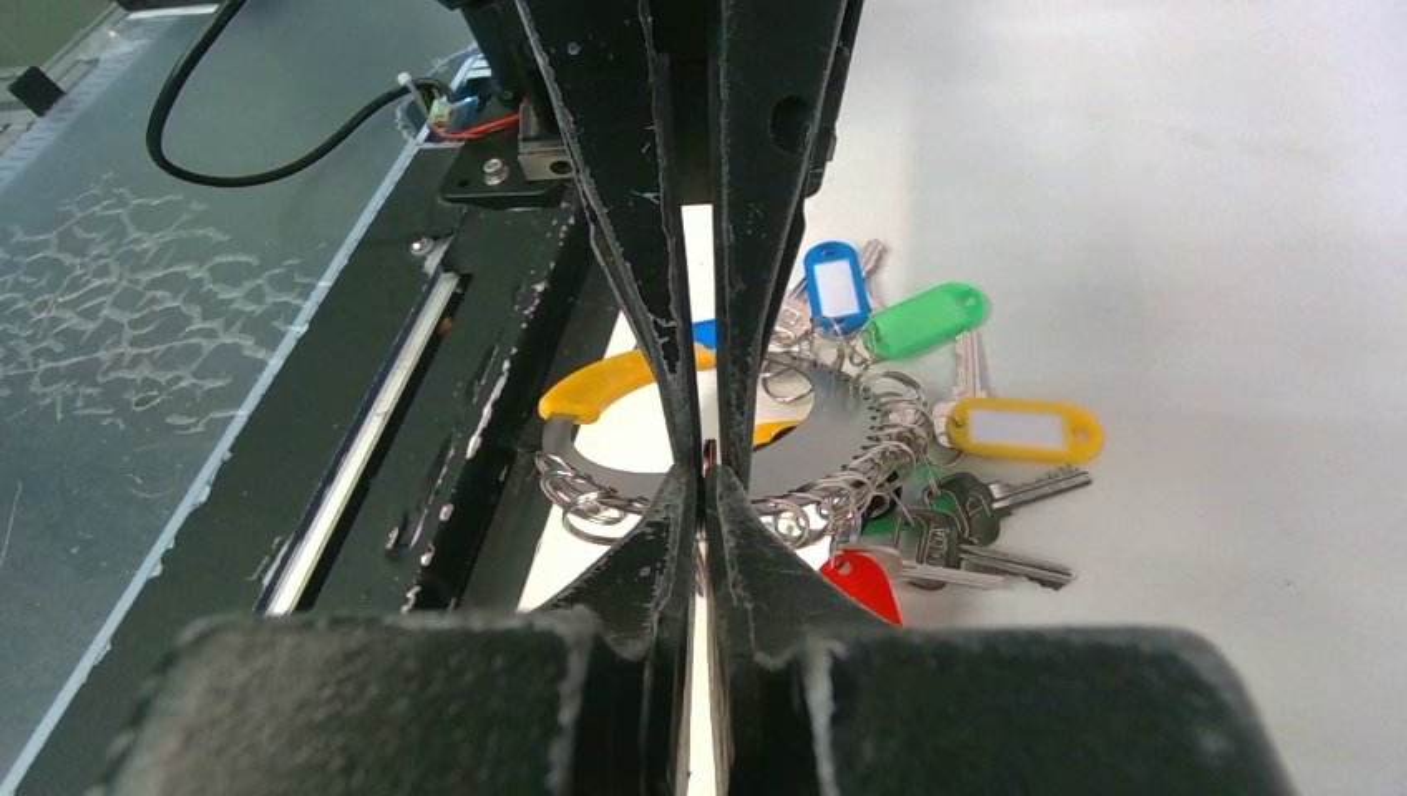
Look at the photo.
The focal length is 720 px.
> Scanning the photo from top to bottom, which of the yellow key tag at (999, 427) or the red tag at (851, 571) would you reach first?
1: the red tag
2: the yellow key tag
2: the yellow key tag
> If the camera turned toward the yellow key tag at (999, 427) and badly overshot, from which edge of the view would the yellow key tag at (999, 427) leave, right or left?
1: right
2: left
2: left
